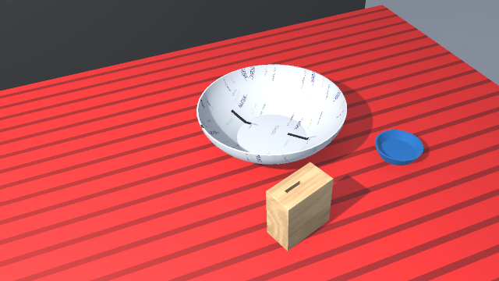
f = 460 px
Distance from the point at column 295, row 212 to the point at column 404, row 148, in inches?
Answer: 9
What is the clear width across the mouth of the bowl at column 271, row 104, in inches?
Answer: 7
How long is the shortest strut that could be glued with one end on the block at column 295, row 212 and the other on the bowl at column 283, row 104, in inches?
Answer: 1
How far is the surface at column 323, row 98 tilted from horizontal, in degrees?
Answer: 51
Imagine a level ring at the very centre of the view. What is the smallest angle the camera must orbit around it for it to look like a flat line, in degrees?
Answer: 41
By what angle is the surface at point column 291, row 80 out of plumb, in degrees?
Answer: 33
